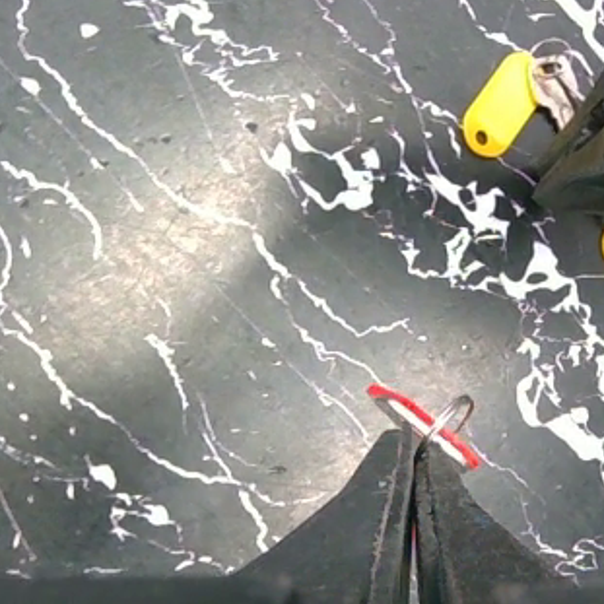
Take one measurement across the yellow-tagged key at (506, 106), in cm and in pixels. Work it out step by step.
Actual size ~ 2.1 cm
Opposite edges: (483, 90), (526, 120)
Apparent size = sqrt((526 - 483)**2 + (120 - 90)**2) = 52 px
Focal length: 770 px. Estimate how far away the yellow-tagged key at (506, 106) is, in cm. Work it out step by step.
Depth = focal length * actual size / apparent size = 770 * 2.1 / 52 = 31.1 cm
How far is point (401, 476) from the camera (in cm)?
12.0
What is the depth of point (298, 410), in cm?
27.3
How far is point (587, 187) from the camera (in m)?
0.267
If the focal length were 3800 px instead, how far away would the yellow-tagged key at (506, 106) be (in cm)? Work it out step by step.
Depth = focal length * actual size / apparent size = 3800 * 2.1 / 52 = 153.5 cm
